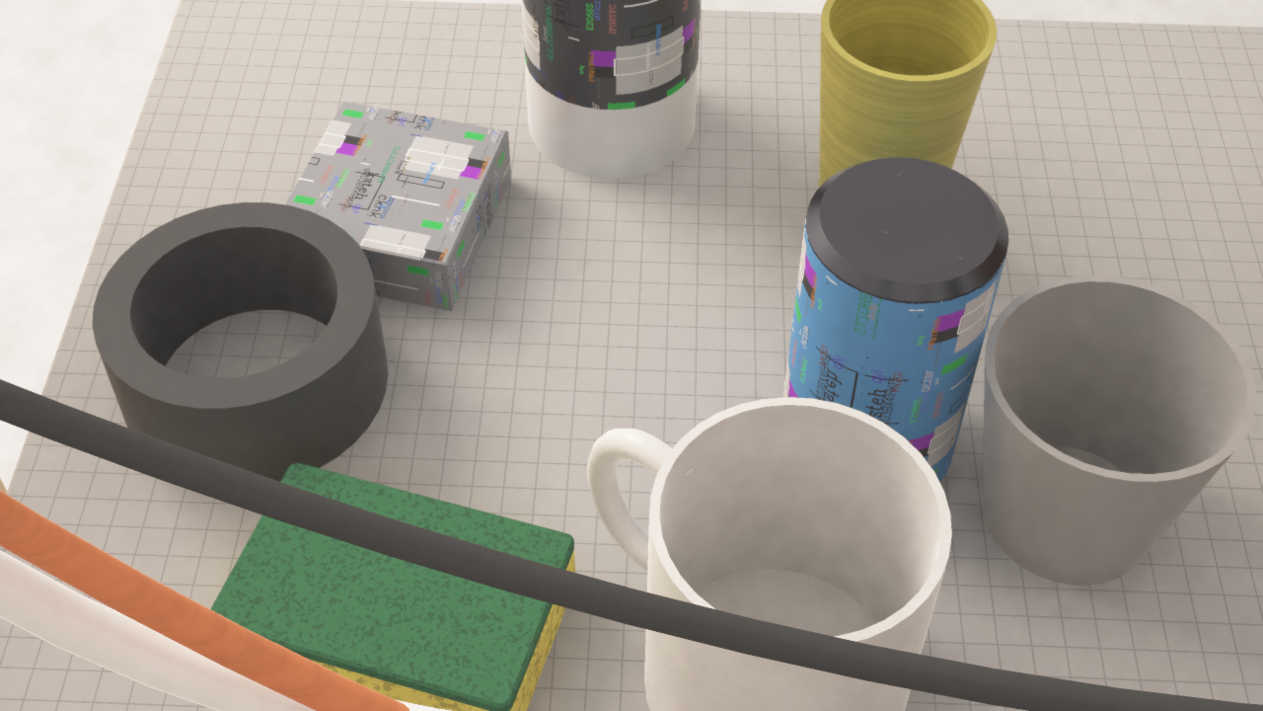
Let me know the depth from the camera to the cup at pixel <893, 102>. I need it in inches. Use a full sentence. The distance between the lens and the cup at pixel <893, 102> is 23.5 in.
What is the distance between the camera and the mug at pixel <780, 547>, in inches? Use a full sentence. From the lens, the mug at pixel <780, 547> is about 22.3 in away.
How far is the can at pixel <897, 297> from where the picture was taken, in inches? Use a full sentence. The scene depth at the can at pixel <897, 297> is 20.0 in.
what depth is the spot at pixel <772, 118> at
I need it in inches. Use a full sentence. The camera sees the spot at pixel <772, 118> at a depth of 29.1 in.
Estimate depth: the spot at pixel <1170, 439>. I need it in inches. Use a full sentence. Seen from the camera, the spot at pixel <1170, 439> lies at a depth of 22.8 in.
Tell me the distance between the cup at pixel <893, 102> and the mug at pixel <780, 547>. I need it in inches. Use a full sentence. Taking depth into account, the cup at pixel <893, 102> and the mug at pixel <780, 547> are 6.7 in apart.
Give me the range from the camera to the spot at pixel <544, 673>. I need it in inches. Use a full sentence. In this image, the depth of the spot at pixel <544, 673> is roughly 21.8 in.
